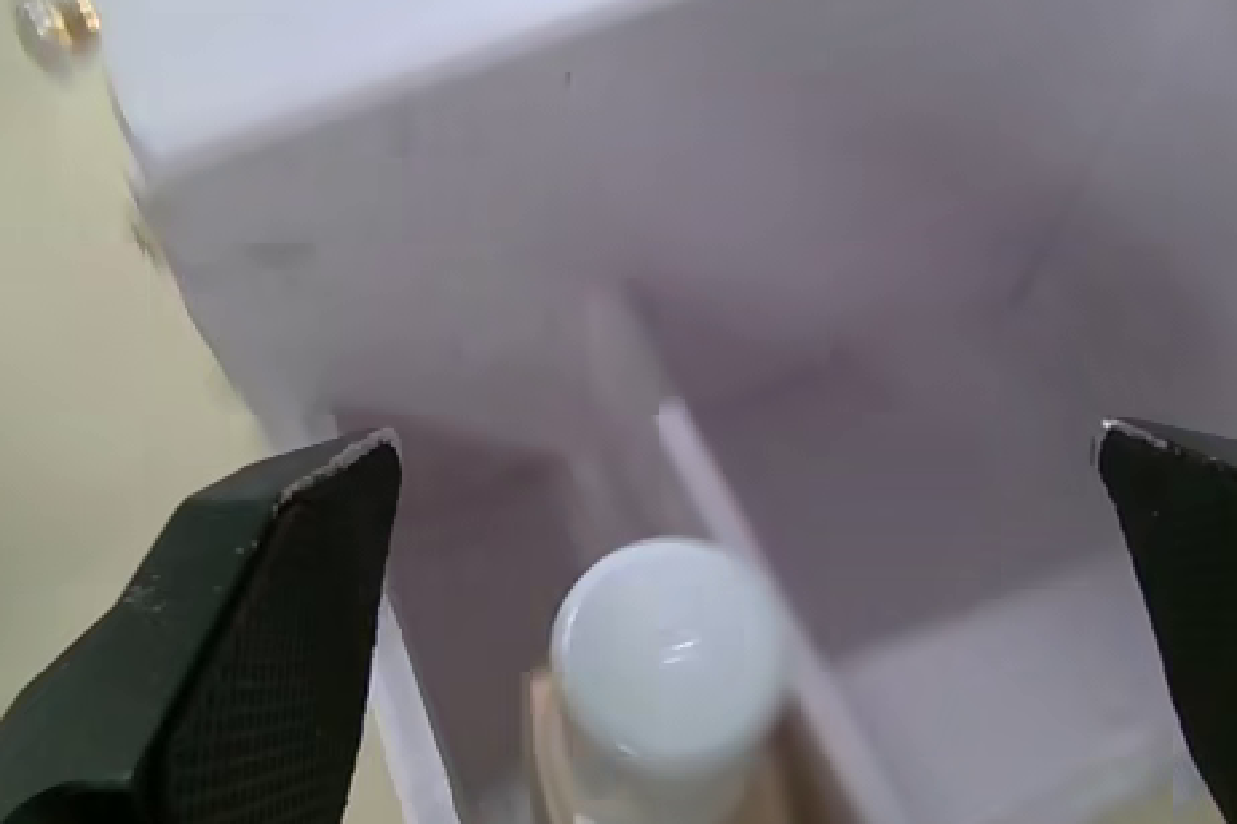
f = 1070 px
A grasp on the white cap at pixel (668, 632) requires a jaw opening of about 2.5 centimeters.
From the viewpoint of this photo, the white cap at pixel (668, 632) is 11.1 centimeters away.
